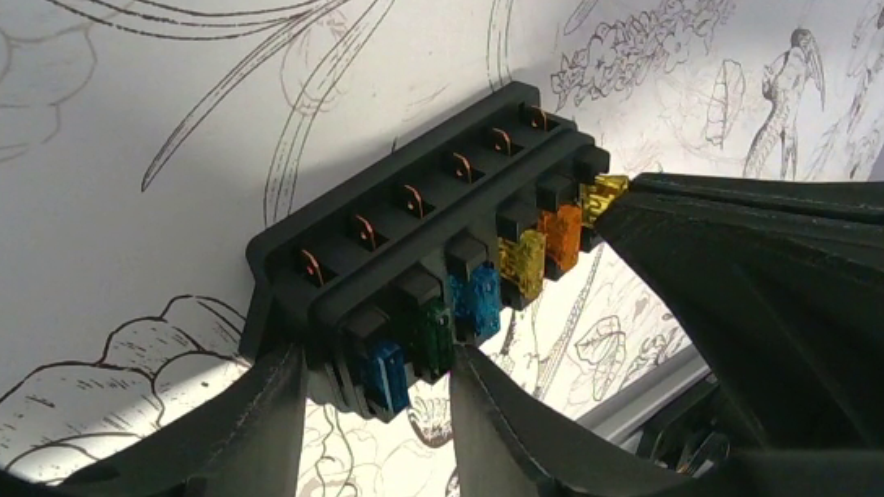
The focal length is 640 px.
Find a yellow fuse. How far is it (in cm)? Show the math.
Location: (520, 260)
Endpoints: (499, 264), (543, 264)
Apparent size = 543 - 499 = 44 px
True size ≈ 1.1 cm
Distance from the camera = focal length · true size / apparent size = 640 · 1.1 / 44 = 16.0 cm
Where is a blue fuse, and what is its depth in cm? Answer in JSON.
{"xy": [384, 366], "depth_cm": 13.2}
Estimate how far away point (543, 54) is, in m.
0.182
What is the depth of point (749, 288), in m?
0.140
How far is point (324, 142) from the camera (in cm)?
14.3
